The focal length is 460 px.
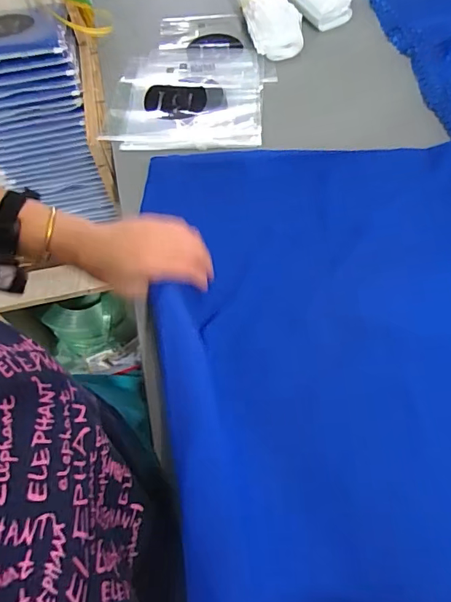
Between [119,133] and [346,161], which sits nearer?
[346,161]

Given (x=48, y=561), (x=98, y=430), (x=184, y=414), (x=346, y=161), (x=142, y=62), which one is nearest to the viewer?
(x=48, y=561)

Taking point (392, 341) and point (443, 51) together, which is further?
point (443, 51)

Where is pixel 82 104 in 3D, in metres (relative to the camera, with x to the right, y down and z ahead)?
(-0.230, -0.318, 0.715)

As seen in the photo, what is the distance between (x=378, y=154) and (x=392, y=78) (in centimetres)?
19.2

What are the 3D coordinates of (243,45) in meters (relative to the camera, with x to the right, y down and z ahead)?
(0.031, -0.436, 0.737)

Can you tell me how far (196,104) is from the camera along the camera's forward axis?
0.683 m

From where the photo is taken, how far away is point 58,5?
0.718 m

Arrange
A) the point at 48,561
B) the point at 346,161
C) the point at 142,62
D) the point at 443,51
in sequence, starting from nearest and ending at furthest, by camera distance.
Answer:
the point at 48,561, the point at 346,161, the point at 443,51, the point at 142,62

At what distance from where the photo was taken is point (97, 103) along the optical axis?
0.710 m

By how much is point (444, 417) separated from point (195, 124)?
48.5 cm

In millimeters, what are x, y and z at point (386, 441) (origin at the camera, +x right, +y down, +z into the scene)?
(171, 146, 509)

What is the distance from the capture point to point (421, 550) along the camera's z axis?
18.60 inches

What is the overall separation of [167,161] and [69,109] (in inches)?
9.54

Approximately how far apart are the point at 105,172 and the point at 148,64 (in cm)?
20.4

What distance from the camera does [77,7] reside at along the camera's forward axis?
0.716 metres

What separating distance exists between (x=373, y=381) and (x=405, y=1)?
66.4 cm

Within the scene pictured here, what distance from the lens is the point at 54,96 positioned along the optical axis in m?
0.692

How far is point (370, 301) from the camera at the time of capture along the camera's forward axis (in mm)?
519

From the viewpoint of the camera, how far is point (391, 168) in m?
0.574

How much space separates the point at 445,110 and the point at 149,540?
636 mm

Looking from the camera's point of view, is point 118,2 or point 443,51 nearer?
point 443,51

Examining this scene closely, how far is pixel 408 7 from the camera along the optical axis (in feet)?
2.376
